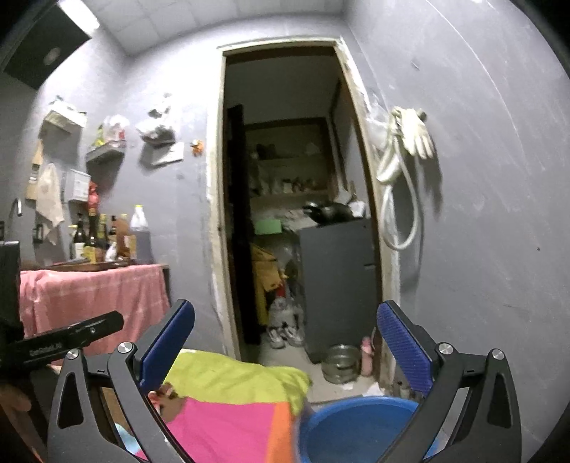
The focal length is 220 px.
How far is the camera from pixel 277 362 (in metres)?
1.260

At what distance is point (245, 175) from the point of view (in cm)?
184.9

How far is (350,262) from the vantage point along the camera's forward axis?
1201mm

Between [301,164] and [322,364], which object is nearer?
[322,364]

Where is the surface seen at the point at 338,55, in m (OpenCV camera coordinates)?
(0.323, -1.046, 0.902)

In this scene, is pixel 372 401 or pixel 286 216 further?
pixel 286 216

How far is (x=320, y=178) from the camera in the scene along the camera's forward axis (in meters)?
2.129

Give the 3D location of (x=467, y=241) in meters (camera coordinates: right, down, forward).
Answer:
(0.550, 0.011, 0.477)

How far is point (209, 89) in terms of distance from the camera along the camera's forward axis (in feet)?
2.889

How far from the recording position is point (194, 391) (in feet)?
1.068

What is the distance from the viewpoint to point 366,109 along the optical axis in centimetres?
85.2

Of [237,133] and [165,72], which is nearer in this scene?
[165,72]

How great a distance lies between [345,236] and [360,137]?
0.550 m

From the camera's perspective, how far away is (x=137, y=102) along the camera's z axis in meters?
0.889

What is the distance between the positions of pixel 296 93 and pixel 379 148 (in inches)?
51.44

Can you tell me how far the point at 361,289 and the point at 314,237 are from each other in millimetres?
411

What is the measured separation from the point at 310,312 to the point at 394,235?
2.095 feet

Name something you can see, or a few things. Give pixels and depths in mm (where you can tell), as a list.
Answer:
- grey cabinet (338, 285): 1191 mm
- pink-draped table (89, 296)
- steel bowl (342, 360): 1008 mm
- tub (356, 424)
- doorway (285, 214): 2133 mm
